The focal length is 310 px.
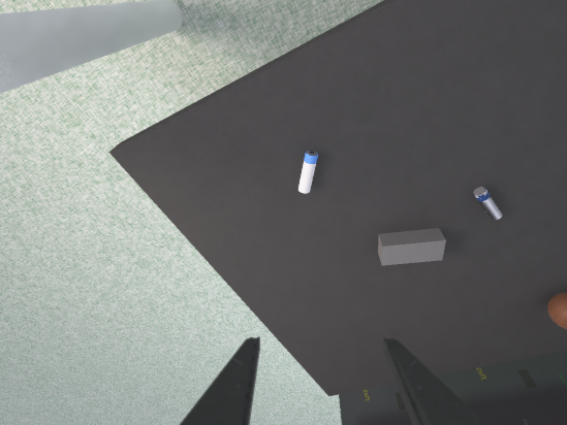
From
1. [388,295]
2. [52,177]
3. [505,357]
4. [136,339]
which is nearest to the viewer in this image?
[388,295]

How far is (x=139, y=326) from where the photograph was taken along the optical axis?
207.5 cm

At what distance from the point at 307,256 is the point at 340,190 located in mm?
120

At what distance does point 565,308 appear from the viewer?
0.443m

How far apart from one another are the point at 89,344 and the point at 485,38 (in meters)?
2.727

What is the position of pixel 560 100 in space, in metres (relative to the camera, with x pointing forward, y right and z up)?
(0.305, 0.282, 0.114)

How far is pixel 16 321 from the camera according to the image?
2087 millimetres

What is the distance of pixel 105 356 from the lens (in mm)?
2320

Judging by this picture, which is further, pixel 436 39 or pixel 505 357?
pixel 505 357

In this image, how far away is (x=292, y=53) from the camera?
0.969ft

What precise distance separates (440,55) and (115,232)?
65.40 inches

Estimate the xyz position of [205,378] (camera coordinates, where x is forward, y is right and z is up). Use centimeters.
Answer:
(247.3, -62.2, -132.1)

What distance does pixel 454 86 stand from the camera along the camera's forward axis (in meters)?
0.301

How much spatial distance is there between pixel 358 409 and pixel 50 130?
1489mm

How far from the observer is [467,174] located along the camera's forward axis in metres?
0.359

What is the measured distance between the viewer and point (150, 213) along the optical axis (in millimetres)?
1503

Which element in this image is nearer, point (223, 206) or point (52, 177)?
point (223, 206)
